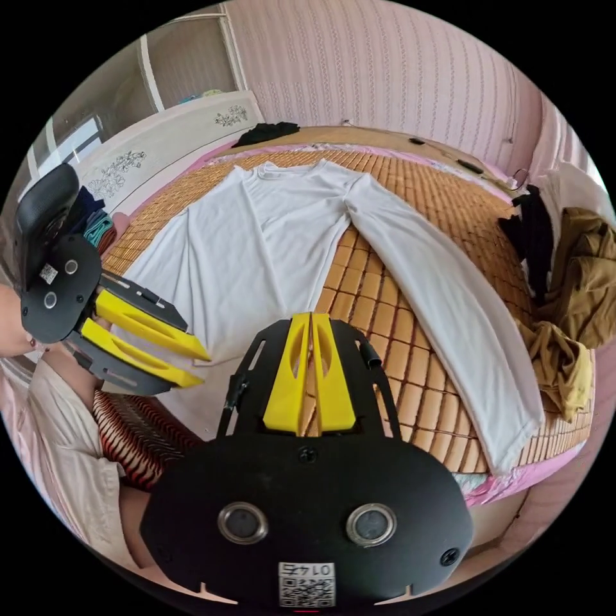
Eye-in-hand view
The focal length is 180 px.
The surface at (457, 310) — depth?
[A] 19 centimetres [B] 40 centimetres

[A]

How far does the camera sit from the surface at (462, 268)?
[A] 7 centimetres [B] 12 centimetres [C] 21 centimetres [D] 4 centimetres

[C]

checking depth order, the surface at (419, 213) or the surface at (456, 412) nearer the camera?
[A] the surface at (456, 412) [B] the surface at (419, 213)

[A]

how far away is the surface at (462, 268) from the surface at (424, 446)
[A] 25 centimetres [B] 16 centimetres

[A]

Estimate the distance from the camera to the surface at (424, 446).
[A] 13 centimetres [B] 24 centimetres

[A]

